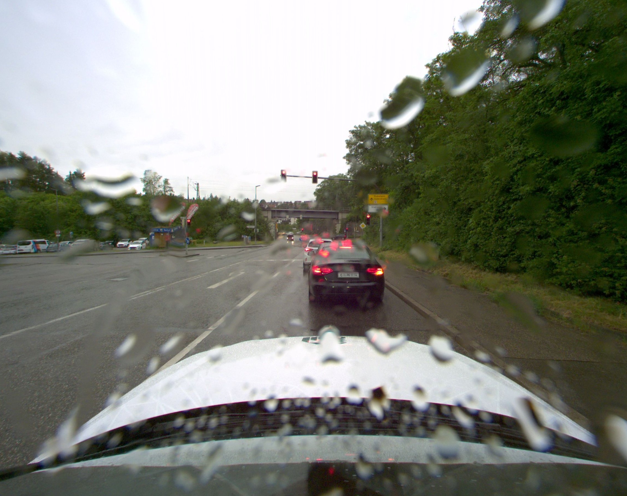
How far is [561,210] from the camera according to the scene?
604 centimetres

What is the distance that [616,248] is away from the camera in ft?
14.7

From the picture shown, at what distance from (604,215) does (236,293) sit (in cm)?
814

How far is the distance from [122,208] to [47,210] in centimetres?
1463

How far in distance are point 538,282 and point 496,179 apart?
10.1 ft

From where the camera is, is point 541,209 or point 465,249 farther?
point 465,249

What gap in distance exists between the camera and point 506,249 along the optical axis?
293 inches

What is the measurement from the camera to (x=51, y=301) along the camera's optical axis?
6.85m

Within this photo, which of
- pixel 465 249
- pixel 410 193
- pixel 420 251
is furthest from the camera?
pixel 410 193

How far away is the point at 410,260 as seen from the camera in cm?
1350

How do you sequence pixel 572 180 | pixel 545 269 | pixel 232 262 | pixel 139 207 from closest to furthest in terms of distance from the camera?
1. pixel 572 180
2. pixel 545 269
3. pixel 232 262
4. pixel 139 207

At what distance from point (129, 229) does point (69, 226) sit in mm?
17496

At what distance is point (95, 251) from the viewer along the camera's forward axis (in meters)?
37.1

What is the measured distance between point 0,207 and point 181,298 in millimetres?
73826

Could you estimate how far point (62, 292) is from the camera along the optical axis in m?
8.21

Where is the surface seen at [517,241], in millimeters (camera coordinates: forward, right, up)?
(7139, 5589, 193)

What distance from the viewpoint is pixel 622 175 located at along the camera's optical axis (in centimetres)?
463

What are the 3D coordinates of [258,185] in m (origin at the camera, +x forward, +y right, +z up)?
(45.39, -9.39, 10.60)

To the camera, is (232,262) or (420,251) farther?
(232,262)

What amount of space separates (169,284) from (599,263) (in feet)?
35.9

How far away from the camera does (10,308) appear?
6.25m

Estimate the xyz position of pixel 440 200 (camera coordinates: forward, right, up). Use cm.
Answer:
(1189, 581, 213)
